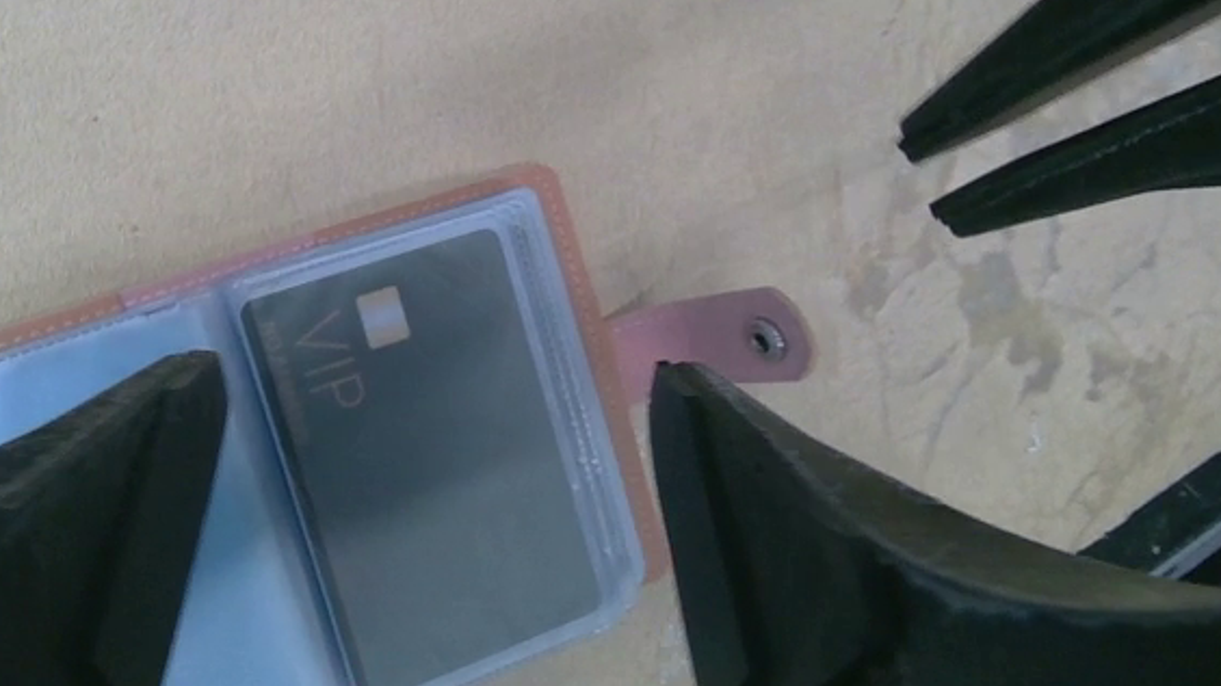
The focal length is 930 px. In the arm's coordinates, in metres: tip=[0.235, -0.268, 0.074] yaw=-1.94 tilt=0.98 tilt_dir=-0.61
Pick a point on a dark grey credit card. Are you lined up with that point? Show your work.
Dark grey credit card: at (390, 343)
Spot straight below the gripper: (375, 367)
Offset right in the image ≈ 0.002 m
Offset up in the image ≈ 0.005 m
Image right, in the arm's axes = (cos(yaw), sin(yaw)) = (cos(-1.94), sin(-1.94)) = (-0.361, -0.933)
Image up, in the arm's axes = (-sin(yaw), cos(yaw)) = (0.933, -0.361)
Move = offset right × image right + offset up × image up = 0.002 × (-0.361, -0.933) + 0.005 × (0.933, -0.361) = (0.004, -0.004) m
Target = tip + move = (0.235, -0.268) + (0.004, -0.004) = (0.239, -0.272) m
Length of the move = √(0.004² + (-0.004)²) = 0.006 m
Lined up (within 0.02 m)? 0.006 < 0.02, so yes
